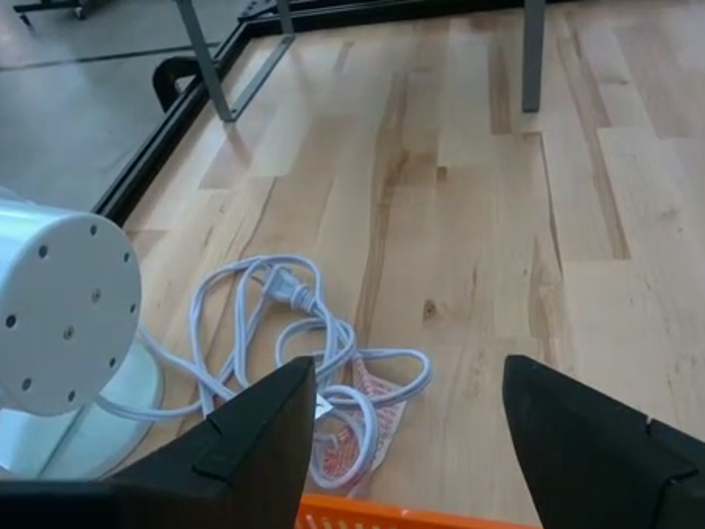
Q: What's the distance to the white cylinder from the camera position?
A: Approx. 0.186 m
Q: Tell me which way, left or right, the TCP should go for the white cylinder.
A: Left
